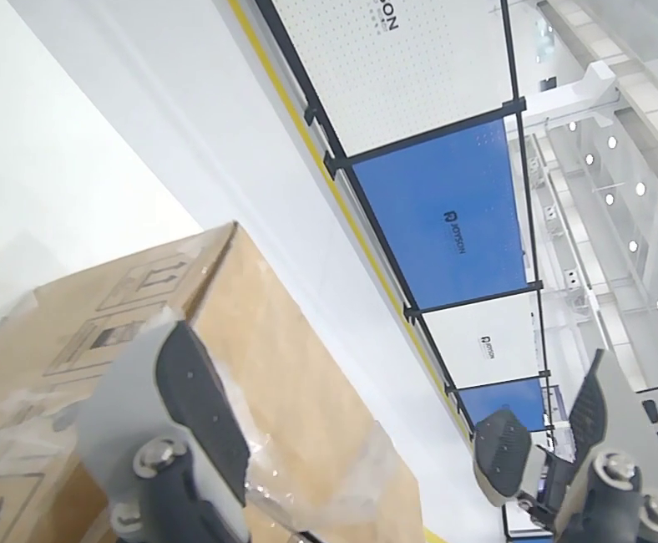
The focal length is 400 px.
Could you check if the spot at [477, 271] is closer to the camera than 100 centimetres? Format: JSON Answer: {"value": false}
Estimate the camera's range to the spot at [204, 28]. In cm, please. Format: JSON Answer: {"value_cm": 168.0}
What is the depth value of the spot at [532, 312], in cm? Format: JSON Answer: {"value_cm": 312.0}
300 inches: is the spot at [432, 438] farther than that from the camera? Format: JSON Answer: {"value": false}
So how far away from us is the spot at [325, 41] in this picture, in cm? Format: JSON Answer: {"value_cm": 209.3}
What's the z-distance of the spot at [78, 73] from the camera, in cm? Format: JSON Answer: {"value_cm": 113.1}
